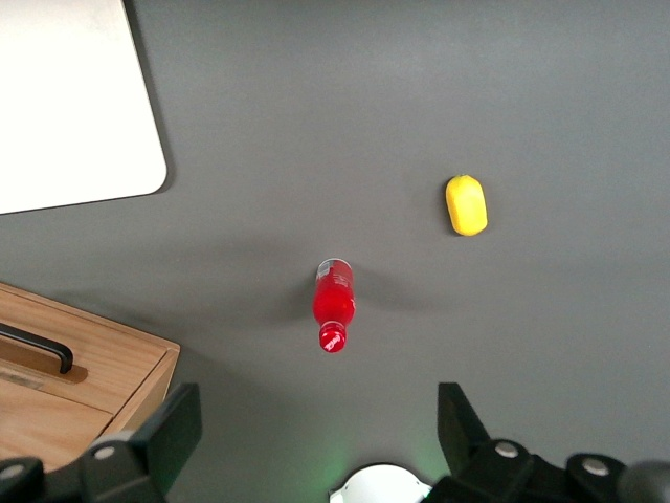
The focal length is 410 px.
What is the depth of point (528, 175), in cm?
54.8
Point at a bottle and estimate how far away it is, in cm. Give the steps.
Pixel: (334, 306)
Edges: (312, 305), (355, 305)
Span in the image = 355 − 312 = 43 px
True span ≈ 5.1 cm
Distance from the camera = focal length × true span ÷ span in the image = 410 × 5.1 ÷ 43 = 48.6 cm
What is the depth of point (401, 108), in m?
0.520
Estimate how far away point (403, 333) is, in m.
0.623
